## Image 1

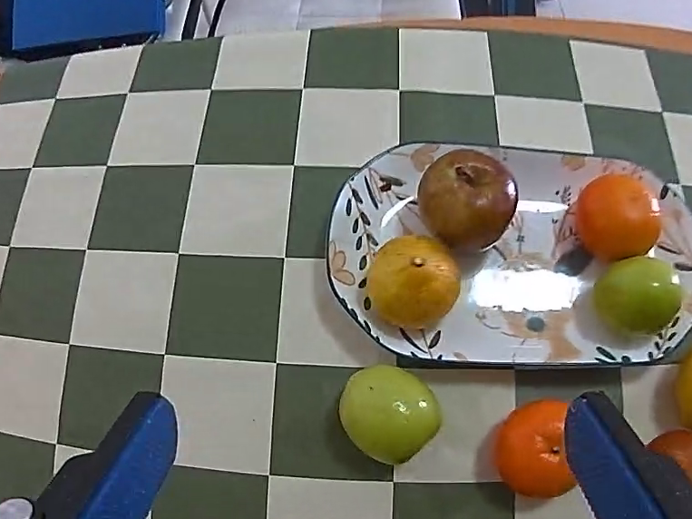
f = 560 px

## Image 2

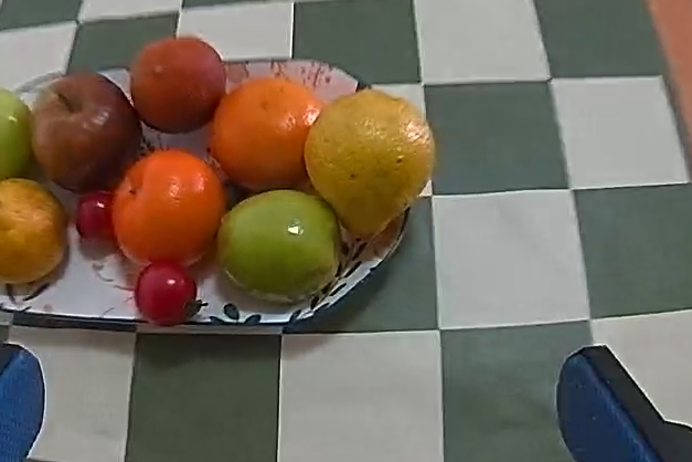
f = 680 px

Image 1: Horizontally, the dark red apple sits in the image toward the right.
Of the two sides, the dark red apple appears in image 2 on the left.
